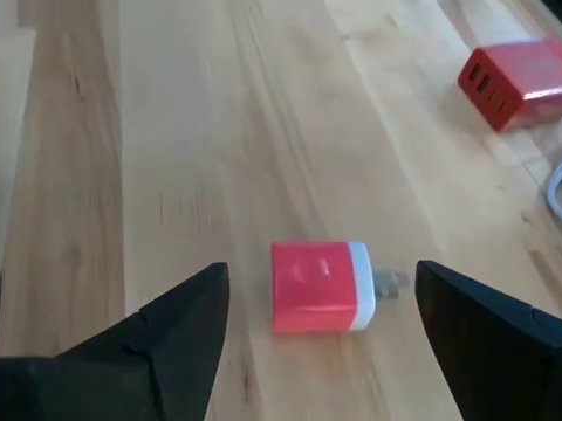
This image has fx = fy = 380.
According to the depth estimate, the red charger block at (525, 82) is twenty centimetres from the camera.
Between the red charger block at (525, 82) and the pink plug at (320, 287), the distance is seventeen centimetres.
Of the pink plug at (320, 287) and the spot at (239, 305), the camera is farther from the spot at (239, 305).
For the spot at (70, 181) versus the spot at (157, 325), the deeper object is the spot at (70, 181).
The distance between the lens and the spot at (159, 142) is eighteen centimetres.
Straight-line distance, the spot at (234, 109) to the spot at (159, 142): four centimetres.
